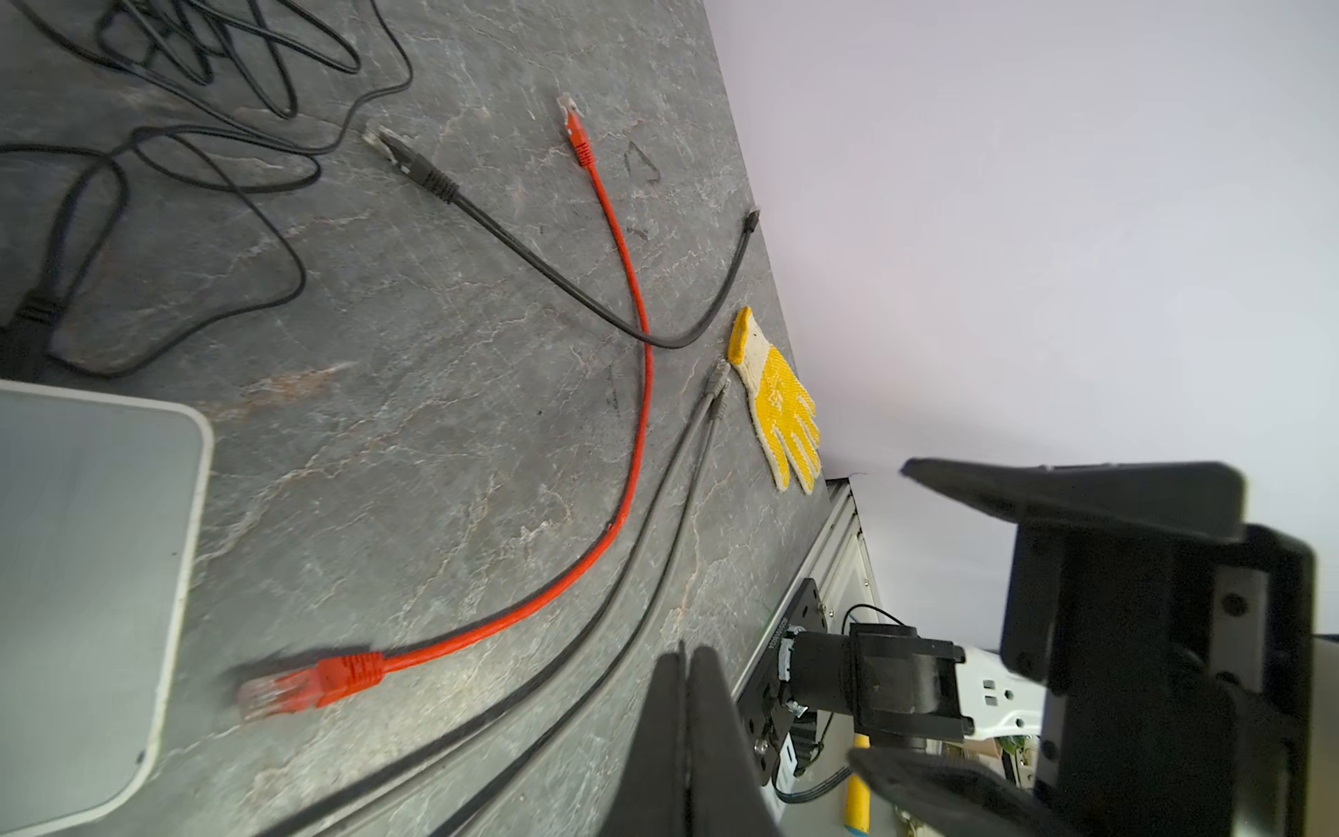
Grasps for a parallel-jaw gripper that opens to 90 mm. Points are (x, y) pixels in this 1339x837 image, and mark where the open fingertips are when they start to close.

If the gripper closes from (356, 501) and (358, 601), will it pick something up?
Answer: No

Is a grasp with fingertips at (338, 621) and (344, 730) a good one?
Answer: Yes

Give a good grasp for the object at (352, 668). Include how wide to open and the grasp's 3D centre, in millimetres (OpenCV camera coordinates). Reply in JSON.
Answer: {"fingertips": [[337, 732], [342, 621]], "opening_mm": 37, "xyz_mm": [-130, 95, 181]}

